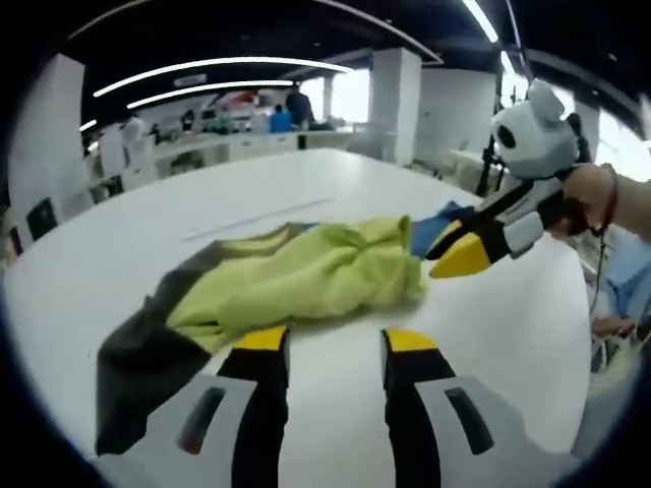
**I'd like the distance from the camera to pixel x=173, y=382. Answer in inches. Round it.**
4

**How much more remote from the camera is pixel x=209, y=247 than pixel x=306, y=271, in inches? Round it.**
3

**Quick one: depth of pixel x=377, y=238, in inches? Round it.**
10

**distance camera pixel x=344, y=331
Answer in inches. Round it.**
7

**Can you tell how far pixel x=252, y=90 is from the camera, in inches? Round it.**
171

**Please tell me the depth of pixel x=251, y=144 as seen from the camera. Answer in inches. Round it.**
75

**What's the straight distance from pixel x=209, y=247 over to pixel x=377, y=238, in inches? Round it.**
9

